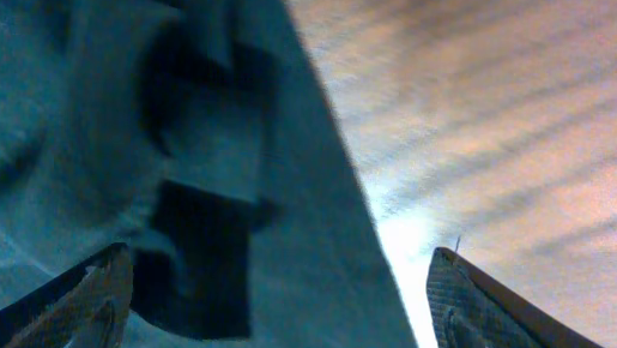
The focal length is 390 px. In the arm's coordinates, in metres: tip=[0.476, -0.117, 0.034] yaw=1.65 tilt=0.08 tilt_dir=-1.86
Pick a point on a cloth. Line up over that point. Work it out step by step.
Cloth: pixel (8, 25)
Going straight down, the gripper lands at: (289, 185)
Error right in the picture ≈ -0.084 m
Error up in the picture ≈ 0.054 m
Picture right, in the arm's axes = (cos(yaw), sin(yaw)) = (cos(1.65), sin(1.65)) = (-0.079, 0.997)
Picture up, in the arm's axes = (-sin(yaw), cos(yaw)) = (-0.997, -0.079)
Move = error right * picture right + error up * picture up = -0.084 * (-0.079, 0.997) + 0.054 * (-0.997, -0.079) = (-0.047, -0.088) m
New position = tip + move = (0.476, -0.117) + (-0.047, -0.088) = (0.429, -0.205) m
Length of the move = sqrt((-0.047)^2 + (-0.088)^2) = 0.100 m
Lined up before moving (within 0.02 m)? 0.100 >= 0.02, so no
